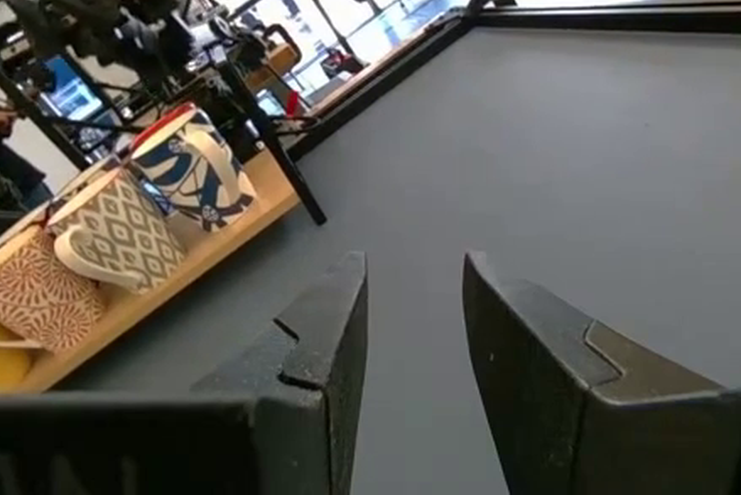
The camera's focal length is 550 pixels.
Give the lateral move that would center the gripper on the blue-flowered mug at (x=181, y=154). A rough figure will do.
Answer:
Left: 189mm.
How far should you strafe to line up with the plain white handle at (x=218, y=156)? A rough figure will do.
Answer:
Left: 159mm.
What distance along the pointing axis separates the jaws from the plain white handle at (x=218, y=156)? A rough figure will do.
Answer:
Approx. 391mm.
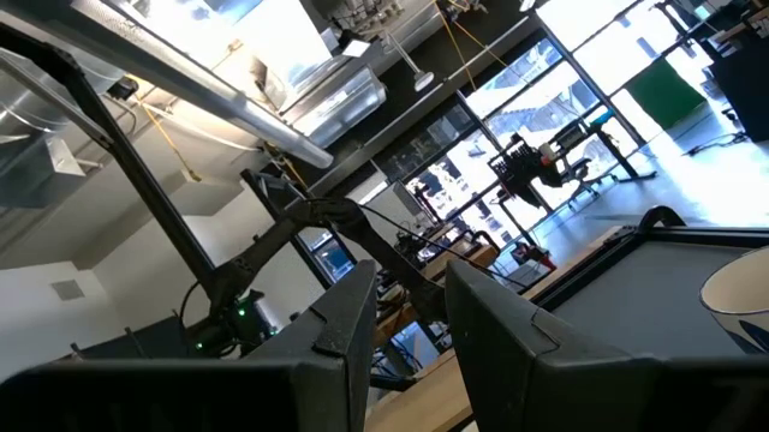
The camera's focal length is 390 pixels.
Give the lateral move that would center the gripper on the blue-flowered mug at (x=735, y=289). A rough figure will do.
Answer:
Right: 233mm.
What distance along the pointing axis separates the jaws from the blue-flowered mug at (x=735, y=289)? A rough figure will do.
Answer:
Approx. 140mm.
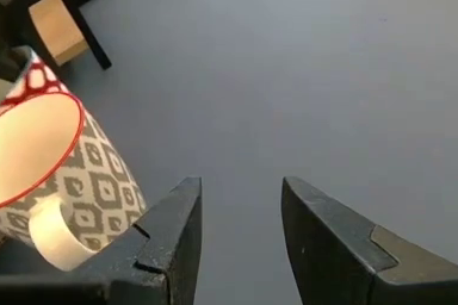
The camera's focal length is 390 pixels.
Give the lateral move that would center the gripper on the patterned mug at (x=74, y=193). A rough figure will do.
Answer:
Left: 83mm.
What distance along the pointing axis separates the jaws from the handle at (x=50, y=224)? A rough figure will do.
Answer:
Approx. 63mm.
